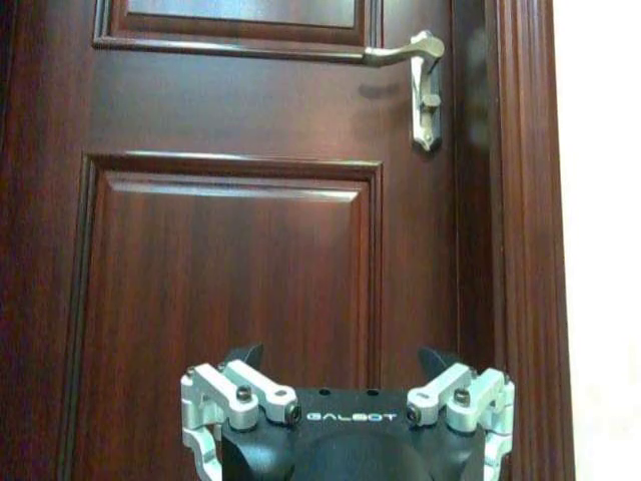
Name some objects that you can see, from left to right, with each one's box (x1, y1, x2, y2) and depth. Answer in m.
brown wooden door: [0, 0, 459, 480], 0.493 m
silver door handle: [363, 30, 445, 151], 0.477 m

